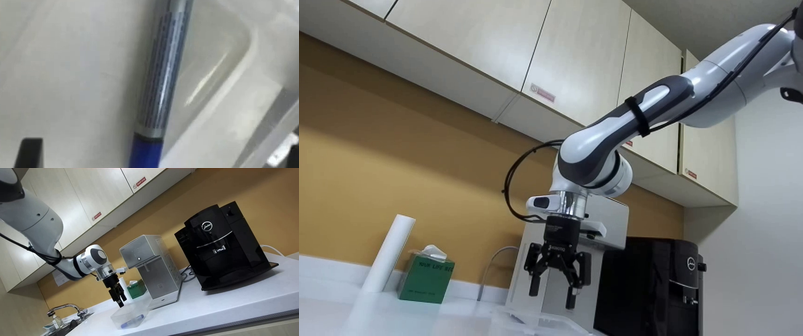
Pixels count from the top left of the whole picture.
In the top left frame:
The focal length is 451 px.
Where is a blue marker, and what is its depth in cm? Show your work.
Position in the image: (159, 81)
Opposite edges: (145, 81), (175, 86)
Size in pixels = √((175 - 145)² + (86 - 81)²) = 30 px
Real size ≈ 1.7 cm
Distance = focal length × real size / size in pixels = 451 × 1.7 / 30 = 25.6 cm
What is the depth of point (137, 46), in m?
0.259
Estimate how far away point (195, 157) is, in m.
0.280
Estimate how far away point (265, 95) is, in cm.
26.8
